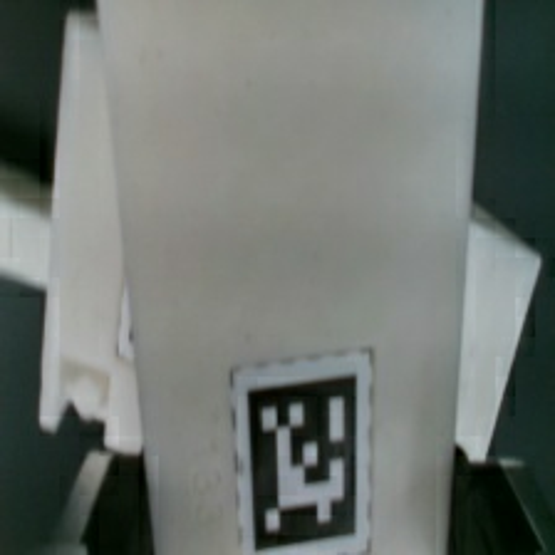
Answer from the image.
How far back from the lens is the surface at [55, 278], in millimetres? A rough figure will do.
Roughly 101 mm from the viewpoint.
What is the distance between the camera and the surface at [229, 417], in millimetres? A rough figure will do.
I'd say 73 mm.
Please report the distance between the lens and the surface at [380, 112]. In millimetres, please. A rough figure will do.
Depth: 66 mm.
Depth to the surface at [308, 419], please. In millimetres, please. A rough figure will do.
Close to 75 mm.
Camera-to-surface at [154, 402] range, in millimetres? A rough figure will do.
About 72 mm from the camera.
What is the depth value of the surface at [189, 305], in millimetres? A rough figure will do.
Roughly 70 mm from the viewpoint.
